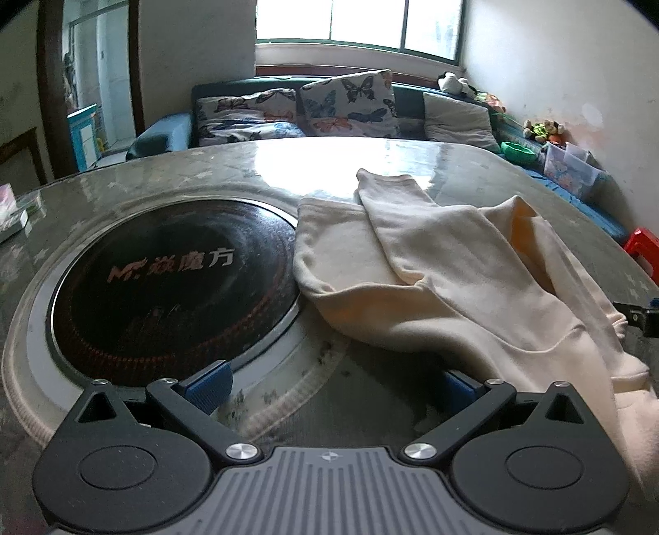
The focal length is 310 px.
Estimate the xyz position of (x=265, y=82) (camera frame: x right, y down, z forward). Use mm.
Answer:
(-404, -1270, 1516)

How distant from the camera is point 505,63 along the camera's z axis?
1.743 metres

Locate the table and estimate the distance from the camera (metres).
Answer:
(123, 193), 0.327 metres

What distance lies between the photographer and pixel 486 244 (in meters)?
0.223

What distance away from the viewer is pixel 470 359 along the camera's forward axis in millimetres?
136

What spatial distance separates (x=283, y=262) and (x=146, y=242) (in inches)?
5.49

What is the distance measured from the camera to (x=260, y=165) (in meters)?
0.388

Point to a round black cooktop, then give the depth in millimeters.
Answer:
[173, 283], 210 millimeters

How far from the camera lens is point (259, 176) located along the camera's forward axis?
1.174ft

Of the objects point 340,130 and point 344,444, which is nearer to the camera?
point 344,444

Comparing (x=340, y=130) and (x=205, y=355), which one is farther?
(x=340, y=130)

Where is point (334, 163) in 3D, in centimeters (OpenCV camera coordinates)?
(0.3, -18.0, 40.6)

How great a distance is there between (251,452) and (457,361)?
4.52 inches

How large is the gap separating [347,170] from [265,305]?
259 mm

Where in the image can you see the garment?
(433,268)

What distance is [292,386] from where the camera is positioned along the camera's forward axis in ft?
0.495

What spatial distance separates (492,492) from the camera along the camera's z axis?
4.6cm

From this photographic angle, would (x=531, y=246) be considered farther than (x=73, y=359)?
Yes

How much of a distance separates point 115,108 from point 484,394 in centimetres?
432.8

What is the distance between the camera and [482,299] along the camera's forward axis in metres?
0.193
